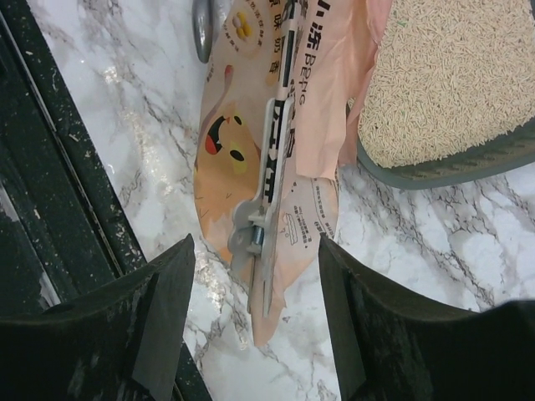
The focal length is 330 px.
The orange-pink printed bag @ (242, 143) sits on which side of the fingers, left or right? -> Left
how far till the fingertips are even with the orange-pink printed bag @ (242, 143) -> Around 9.5 centimetres
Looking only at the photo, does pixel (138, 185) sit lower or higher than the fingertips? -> Higher
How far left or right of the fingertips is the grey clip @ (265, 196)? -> Right: 0.4 centimetres
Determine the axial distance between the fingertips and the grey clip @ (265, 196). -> Around 4.3 centimetres
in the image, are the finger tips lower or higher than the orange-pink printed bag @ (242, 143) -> Lower
